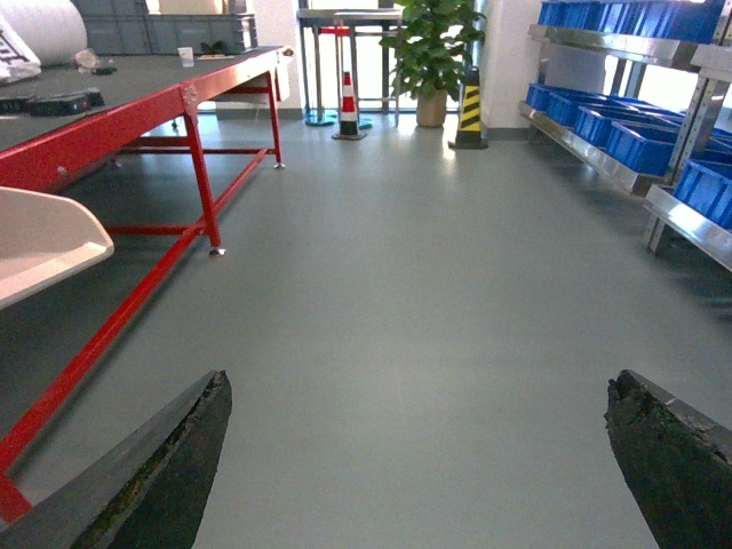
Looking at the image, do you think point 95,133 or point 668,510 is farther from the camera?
point 95,133

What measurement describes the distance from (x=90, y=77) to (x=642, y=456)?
2471mm

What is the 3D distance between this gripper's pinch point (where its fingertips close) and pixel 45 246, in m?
0.28

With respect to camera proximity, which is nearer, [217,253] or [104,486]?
[104,486]

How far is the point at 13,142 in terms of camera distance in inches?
40.90

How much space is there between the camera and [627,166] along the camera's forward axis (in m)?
2.30

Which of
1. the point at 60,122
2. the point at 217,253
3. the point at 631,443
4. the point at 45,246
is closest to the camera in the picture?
the point at 631,443

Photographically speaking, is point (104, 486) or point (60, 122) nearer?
point (104, 486)

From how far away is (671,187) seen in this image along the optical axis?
204.4 cm

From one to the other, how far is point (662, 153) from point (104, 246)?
2.52 metres

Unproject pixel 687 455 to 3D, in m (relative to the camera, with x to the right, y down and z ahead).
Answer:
(0.052, 0.029, 0.075)

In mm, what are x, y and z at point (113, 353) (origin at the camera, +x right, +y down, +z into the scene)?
(-939, 255, 1632)

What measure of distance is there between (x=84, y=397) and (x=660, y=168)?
260.3 centimetres

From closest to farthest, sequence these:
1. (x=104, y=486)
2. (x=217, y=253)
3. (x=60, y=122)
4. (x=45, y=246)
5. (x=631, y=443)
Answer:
(x=104, y=486), (x=631, y=443), (x=45, y=246), (x=60, y=122), (x=217, y=253)

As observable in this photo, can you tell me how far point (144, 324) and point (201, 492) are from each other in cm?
192.0

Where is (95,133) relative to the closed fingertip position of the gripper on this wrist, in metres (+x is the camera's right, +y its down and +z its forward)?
(-0.781, -0.436, 1.151)

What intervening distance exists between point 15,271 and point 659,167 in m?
2.57

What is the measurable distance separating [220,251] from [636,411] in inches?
93.02

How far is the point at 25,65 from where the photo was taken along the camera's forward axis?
1885 mm

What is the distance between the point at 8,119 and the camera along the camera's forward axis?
1.23m

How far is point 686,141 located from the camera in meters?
2.01

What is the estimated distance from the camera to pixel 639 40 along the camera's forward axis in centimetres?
212.7

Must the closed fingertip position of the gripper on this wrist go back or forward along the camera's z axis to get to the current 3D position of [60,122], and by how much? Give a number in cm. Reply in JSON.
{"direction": "forward", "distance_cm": 108.9}

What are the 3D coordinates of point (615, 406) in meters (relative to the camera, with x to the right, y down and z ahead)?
(0.050, 0.026, 0.096)

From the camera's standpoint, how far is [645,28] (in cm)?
216.6

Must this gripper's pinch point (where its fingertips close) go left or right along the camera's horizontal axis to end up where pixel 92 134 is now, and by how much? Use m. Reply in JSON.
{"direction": "left", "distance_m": 0.783}

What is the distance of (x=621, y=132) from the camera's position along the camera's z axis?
2372 mm
